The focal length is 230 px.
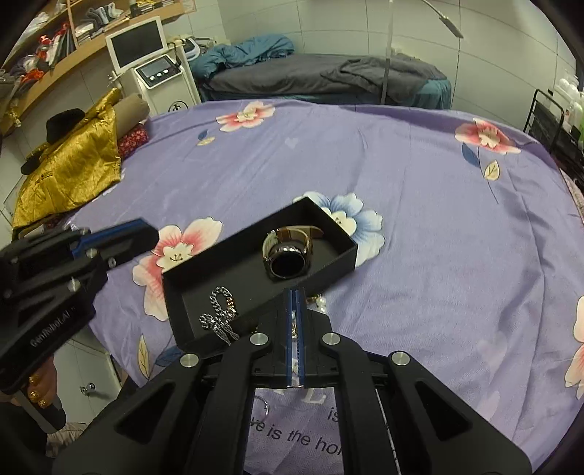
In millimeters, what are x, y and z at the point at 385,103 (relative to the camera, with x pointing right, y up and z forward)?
(331, 463, 635)

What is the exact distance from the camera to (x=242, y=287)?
246mm

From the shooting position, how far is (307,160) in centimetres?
37.9

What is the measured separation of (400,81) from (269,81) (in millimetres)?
643

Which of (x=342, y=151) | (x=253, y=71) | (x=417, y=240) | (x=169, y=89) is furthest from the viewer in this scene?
(x=253, y=71)

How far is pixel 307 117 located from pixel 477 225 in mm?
430

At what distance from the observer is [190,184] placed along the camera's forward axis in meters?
0.39

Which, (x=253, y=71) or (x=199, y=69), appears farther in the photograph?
(x=199, y=69)

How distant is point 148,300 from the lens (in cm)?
24.5

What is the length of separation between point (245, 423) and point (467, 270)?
0.852ft

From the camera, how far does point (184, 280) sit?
243 millimetres

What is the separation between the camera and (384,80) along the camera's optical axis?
0.57 m

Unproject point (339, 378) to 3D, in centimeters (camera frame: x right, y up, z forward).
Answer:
(1.6, -4.6, 6.2)

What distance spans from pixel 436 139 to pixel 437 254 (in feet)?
0.91

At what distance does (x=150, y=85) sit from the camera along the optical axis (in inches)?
30.92

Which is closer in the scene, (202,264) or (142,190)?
(202,264)

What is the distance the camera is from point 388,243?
244mm

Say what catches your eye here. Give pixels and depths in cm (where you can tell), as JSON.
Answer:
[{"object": "watch", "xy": [288, 256], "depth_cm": 22.9}, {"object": "small ring", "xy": [266, 406]}, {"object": "silver chain", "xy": [219, 314]}, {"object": "black open box", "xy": [329, 269], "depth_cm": 20.7}, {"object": "grey-covered bed", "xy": [321, 77], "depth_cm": 71.6}, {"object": "screen", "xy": [146, 55]}]
